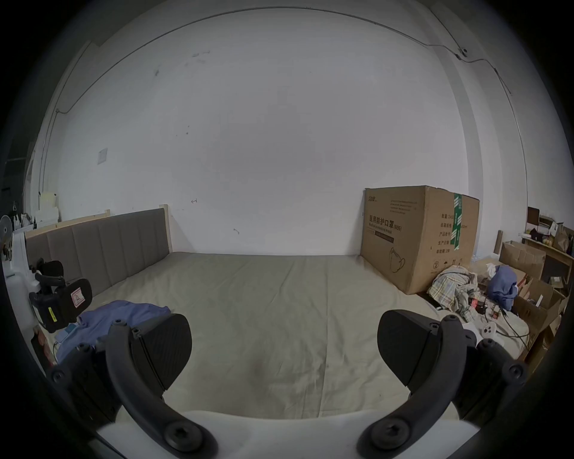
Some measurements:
1. Is pixel 202,205 less than 800 mm out from the lens?
No
2. So which is further, pixel 314,307 or pixel 185,165?
Pixel 185,165
3. the depth at pixel 355,315?
Roughly 531 mm
4. distance from camera to pixel 230,186?
Roughly 1122 mm
5. What's the distance from my viewpoint to pixel 385,106?
Roughly 962 mm
